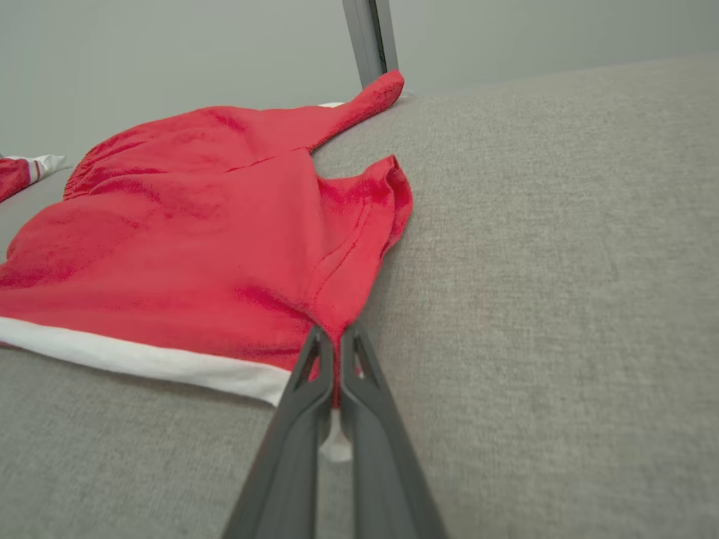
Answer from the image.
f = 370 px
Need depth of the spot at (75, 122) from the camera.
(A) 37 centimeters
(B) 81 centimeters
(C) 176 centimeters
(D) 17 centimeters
(B)

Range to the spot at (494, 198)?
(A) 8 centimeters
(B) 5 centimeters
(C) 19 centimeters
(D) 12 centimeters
(C)

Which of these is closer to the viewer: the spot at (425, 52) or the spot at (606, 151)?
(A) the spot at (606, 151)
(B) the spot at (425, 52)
(A)

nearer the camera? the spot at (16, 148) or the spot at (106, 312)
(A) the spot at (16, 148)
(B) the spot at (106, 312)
(B)

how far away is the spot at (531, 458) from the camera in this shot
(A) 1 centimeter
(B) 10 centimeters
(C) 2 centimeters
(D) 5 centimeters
(B)

